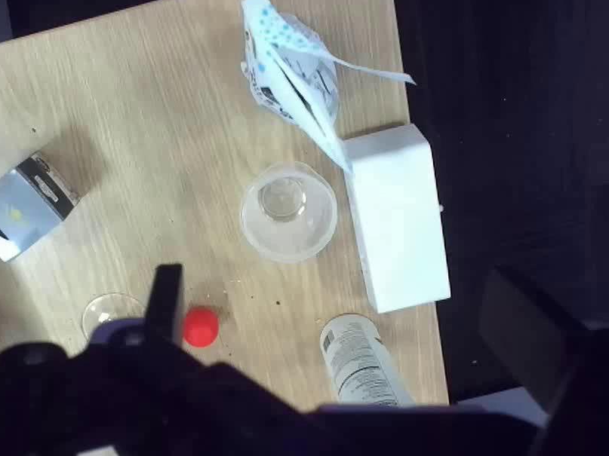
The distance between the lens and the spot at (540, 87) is 1.48m.
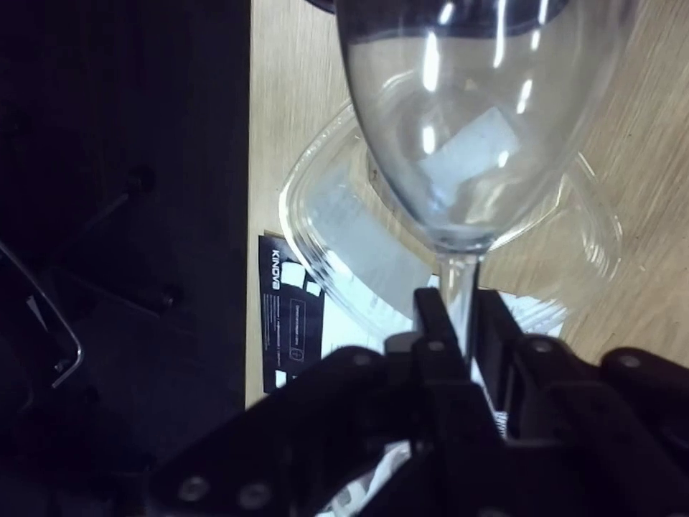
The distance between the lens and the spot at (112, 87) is 1.69m.
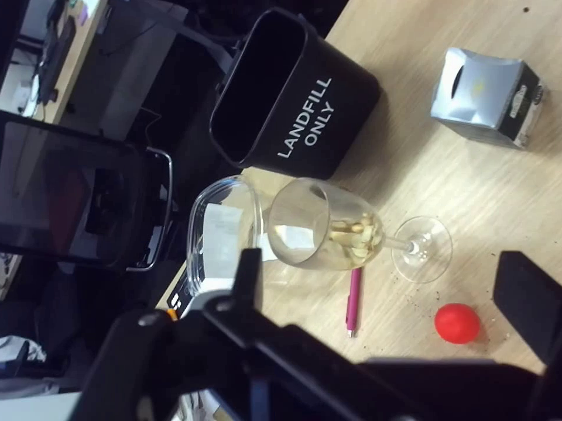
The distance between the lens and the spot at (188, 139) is 3.11m.
